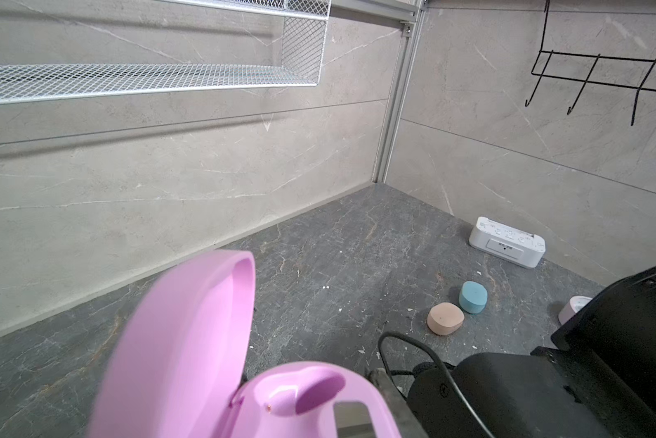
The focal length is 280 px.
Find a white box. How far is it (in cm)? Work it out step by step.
Pixel: (495, 238)
Edge pixels: (502, 257), (513, 227)
Size in pixels = sqrt((513 - 502)^2 + (257 - 227)^2) = 32 px
Physical size: about 7.1 cm
Distance from the camera = focal length * physical size / size in pixels = 280 * 7.1 / 32 = 62.1 cm
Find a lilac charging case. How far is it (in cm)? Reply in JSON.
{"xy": [264, 436], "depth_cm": 5.9}
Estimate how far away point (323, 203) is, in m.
0.77
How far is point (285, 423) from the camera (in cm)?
6.2
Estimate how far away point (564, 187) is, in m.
0.63
